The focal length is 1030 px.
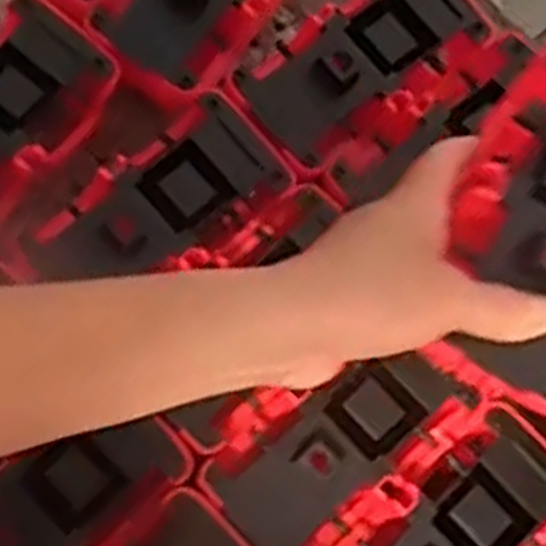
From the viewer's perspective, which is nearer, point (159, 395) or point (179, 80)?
point (159, 395)

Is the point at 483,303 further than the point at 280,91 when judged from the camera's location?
No

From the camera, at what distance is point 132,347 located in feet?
1.138

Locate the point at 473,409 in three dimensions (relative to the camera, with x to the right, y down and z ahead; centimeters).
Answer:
(11.0, 7.6, 58.1)

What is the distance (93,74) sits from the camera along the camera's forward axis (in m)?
0.603

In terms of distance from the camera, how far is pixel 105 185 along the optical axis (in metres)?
0.587

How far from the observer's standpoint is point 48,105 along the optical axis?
592 mm

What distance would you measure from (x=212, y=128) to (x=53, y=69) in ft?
0.329

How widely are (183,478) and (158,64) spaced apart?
243mm

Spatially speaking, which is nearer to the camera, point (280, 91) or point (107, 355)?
point (107, 355)

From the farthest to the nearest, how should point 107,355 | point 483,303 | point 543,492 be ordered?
1. point 543,492
2. point 483,303
3. point 107,355

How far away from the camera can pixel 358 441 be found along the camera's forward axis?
1.857 ft

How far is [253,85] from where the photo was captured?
60.4 cm

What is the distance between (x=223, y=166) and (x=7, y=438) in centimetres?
28.4

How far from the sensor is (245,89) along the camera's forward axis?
0.604 m

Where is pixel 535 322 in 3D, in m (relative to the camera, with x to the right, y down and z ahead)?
(0.105, 0.020, 0.425)

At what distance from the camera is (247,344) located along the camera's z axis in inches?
14.27

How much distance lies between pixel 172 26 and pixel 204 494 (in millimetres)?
274

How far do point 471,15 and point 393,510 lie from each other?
0.296m

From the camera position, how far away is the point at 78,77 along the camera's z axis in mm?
600

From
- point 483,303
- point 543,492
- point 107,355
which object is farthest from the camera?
point 543,492

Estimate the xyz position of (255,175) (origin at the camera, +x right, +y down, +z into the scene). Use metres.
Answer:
(-0.010, -0.056, 0.598)

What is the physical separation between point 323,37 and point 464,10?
0.088 m
